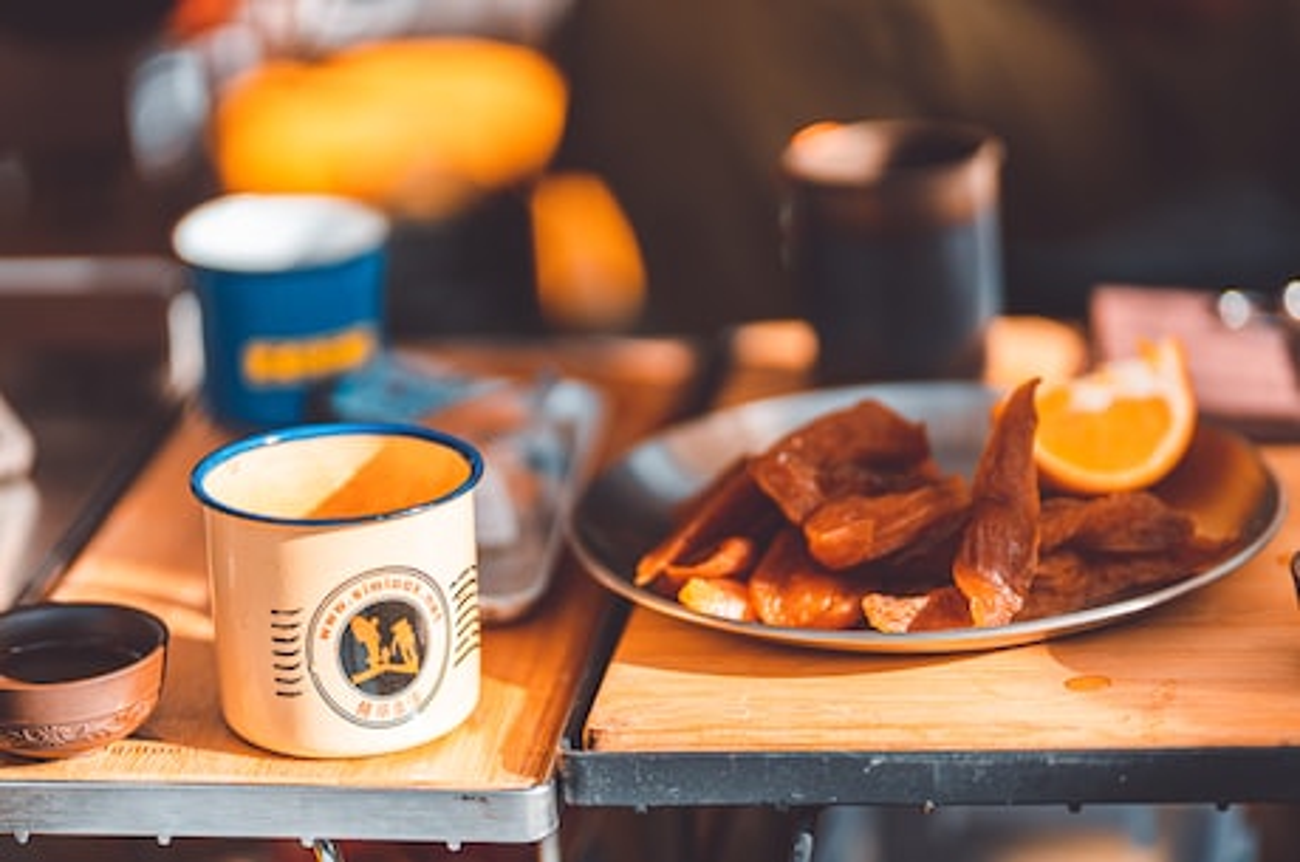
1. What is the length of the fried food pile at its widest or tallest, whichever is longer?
17.1 cm
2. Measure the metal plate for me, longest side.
22.7 cm
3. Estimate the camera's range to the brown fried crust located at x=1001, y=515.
94.9 cm
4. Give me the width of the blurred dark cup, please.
7.5 cm
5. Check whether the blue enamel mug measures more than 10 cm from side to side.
no
